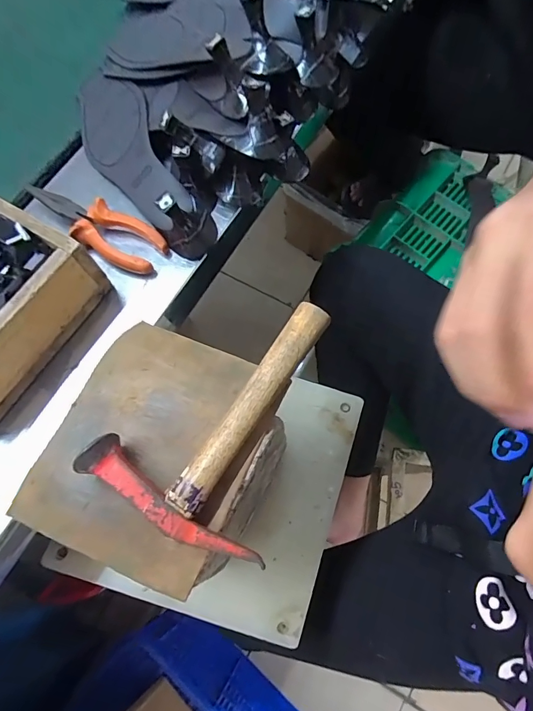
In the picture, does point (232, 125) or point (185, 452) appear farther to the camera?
point (232, 125)

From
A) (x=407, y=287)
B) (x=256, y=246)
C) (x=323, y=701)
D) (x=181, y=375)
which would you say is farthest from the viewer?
(x=256, y=246)

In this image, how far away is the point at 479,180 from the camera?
0.669 meters

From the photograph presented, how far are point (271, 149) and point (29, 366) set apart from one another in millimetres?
297

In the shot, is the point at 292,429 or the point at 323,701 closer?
the point at 292,429

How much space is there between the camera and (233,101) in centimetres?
40.9

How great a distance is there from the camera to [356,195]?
3.501 ft

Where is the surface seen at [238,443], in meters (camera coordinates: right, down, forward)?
(-0.020, 0.067, 0.296)

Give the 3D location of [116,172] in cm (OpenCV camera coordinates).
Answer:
(-15.3, -18.7, 46.4)

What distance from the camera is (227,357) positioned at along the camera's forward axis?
0.349 m

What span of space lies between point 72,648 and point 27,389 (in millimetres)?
669

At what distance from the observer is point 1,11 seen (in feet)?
2.093

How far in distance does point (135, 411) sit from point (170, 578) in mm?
130

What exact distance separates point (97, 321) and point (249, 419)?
0.665 feet

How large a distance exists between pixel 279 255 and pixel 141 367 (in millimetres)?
1078

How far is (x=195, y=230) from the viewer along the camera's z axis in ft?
1.347

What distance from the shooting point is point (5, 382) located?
14.48 inches

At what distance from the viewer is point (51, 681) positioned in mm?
724

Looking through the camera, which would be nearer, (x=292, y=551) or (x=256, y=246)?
(x=292, y=551)

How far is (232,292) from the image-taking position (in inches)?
51.36

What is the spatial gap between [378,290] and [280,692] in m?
0.965

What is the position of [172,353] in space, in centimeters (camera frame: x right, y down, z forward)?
(-7.7, 0.1, 34.5)

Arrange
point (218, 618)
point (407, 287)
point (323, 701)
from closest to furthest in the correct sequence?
point (218, 618) → point (407, 287) → point (323, 701)
